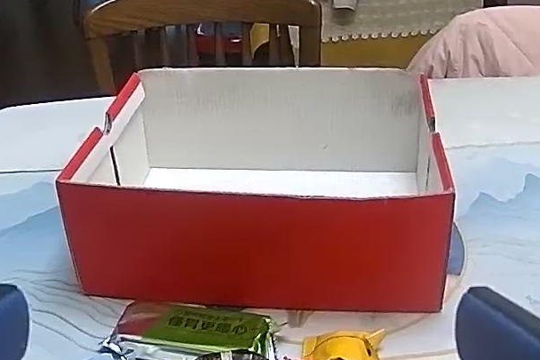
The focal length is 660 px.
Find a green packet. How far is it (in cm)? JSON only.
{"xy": [158, 332], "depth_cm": 43.7}
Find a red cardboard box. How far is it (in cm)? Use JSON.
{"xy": [217, 215], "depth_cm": 44.0}
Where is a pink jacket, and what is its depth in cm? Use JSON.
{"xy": [513, 39], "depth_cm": 98.6}
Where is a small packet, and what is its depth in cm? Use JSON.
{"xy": [350, 348], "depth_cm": 41.1}
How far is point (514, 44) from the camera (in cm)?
98.4
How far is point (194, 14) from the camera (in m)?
1.225
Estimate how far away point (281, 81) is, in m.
0.619
